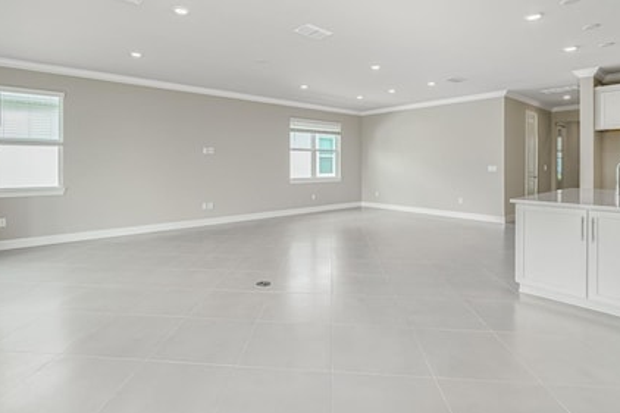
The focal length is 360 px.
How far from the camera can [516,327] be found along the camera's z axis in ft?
9.37

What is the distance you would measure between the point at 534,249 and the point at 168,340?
127 inches

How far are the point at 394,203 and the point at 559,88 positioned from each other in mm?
4230

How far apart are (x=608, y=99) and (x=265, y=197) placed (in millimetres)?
6327

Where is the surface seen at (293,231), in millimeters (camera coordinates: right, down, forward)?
(-324, 415, 6616)

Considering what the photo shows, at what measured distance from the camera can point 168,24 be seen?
3599 mm

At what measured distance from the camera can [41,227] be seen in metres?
5.33

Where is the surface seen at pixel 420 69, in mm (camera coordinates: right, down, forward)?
(1740, -2181, 5527)

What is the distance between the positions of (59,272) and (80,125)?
8.64ft

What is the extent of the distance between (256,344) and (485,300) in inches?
83.5

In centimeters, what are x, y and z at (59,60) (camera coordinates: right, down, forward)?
(-365, -213, 491)

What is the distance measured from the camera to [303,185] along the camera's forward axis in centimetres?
885

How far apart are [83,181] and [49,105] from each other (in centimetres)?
126

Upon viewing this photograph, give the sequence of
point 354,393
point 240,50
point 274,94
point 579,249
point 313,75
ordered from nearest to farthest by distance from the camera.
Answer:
1. point 354,393
2. point 579,249
3. point 240,50
4. point 313,75
5. point 274,94

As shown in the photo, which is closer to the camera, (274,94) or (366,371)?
(366,371)

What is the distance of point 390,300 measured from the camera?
3344mm

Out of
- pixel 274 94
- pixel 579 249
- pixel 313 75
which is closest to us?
pixel 579 249

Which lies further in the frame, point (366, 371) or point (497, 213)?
point (497, 213)

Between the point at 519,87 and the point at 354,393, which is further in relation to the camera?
the point at 519,87

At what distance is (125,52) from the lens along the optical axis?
179 inches

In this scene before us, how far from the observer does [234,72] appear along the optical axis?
5651 mm

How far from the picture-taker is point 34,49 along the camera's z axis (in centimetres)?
439

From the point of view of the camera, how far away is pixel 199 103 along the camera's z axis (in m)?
6.79
